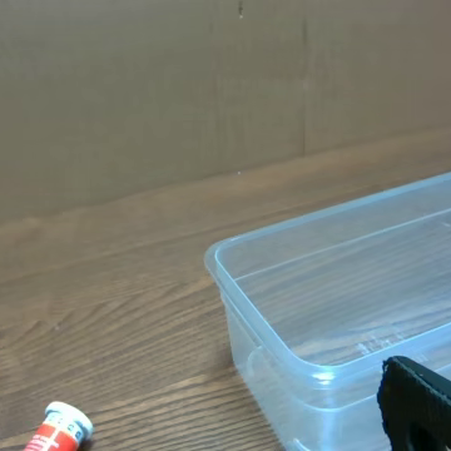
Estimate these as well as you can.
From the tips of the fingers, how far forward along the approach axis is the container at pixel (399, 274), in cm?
Roughly 23.2 centimeters.
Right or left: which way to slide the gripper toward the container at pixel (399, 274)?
Right.
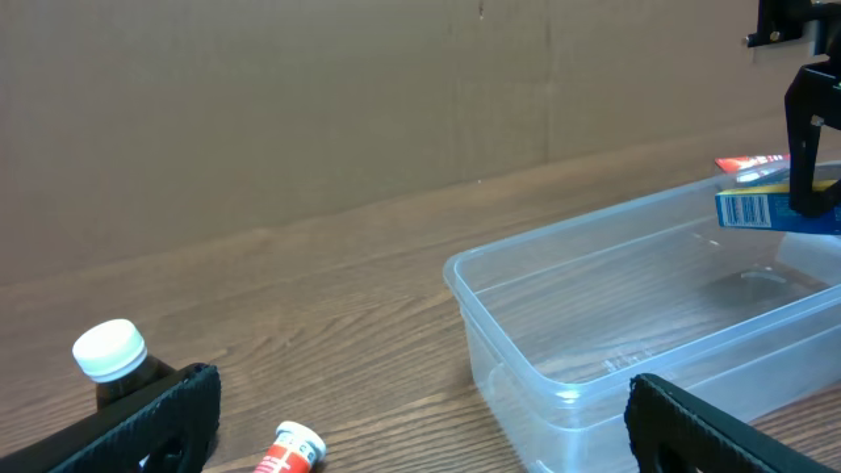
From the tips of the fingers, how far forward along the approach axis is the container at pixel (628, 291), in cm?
Roughly 23.1 centimeters.
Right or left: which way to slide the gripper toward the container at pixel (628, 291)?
Right.
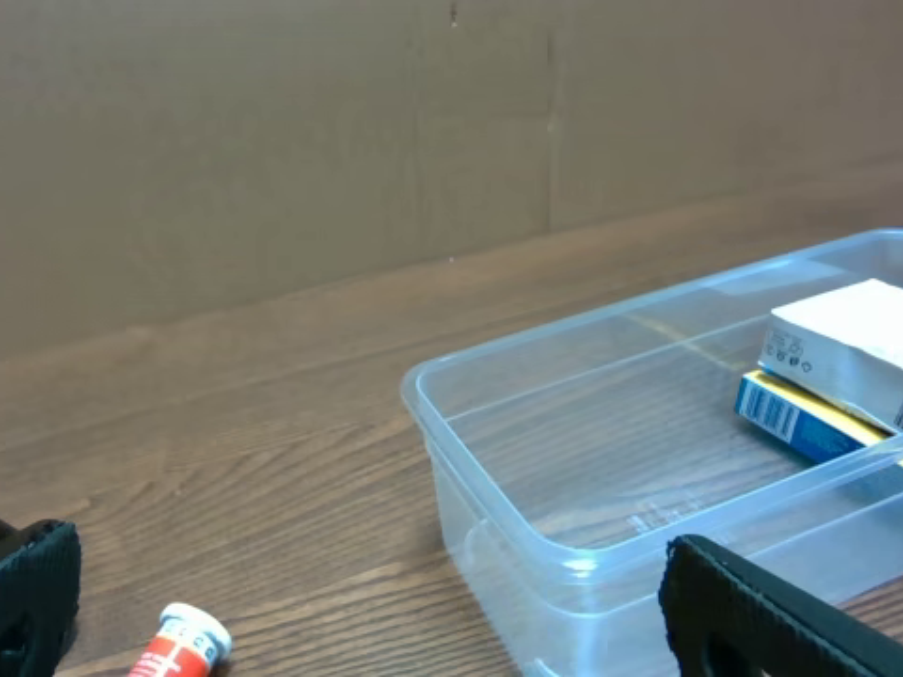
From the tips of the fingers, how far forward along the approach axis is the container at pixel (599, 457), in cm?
Roughly 21.8 centimeters.
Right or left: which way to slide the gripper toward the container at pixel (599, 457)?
Right.
